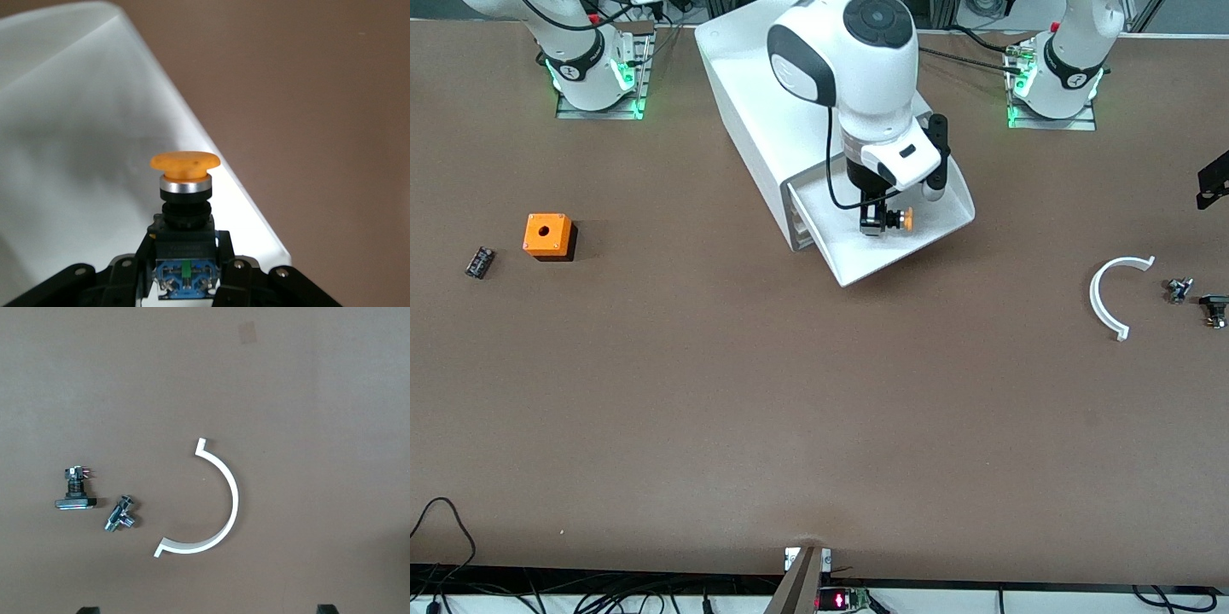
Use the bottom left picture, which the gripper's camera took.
[request] Give an estimate of the distance between pixel [339, 356] and the brown table seen at [382, 387]. Tell me briefly.
[reply] ~3.1in
[request] Compute the depth of the brown table seen at [382, 387] in camera coordinates. Tell me briefly.
[reply] 20.6in.
[request] What's the range from the camera to the strip seen at [235, 498]? Tell me briefly.
[reply] 21.6in or so.
[request] How far into the scene is pixel [389, 454], counting from the camera? Tell me briefly.
[reply] Depth: 20.9in.
[request] What's the camera's distance to pixel [100, 397]? Tell me briefly.
[reply] Close to 22.4in.
[request] what's the real distance the strip seen at [235, 498] to pixel [260, 492]
Tell me briefly.
[reply] approx 1.6in
[request] Find the depth of pixel [166, 431]. Tell me briefly.
[reply] Close to 22.2in.
